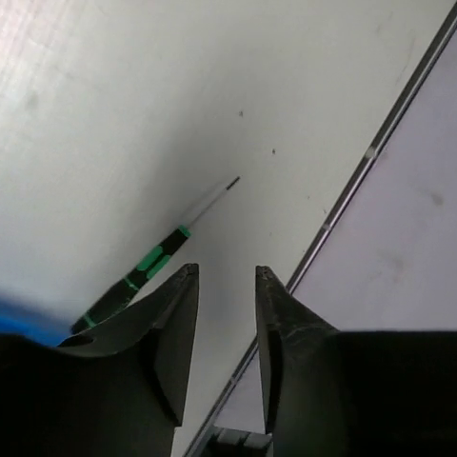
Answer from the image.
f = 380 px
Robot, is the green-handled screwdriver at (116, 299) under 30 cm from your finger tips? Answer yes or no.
yes

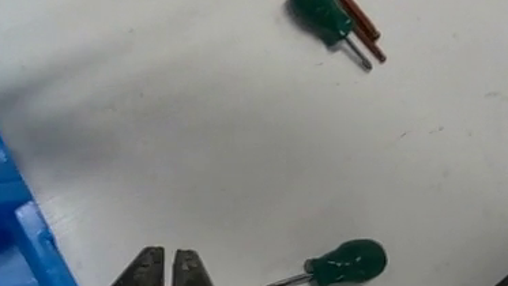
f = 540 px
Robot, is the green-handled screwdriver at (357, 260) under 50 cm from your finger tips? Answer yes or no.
yes

